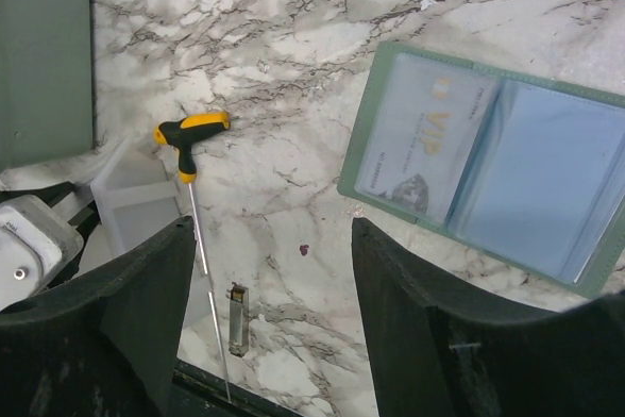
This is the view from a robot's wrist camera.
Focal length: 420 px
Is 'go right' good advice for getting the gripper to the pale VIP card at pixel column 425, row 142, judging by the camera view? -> yes
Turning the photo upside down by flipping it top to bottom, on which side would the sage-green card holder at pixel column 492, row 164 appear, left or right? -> right
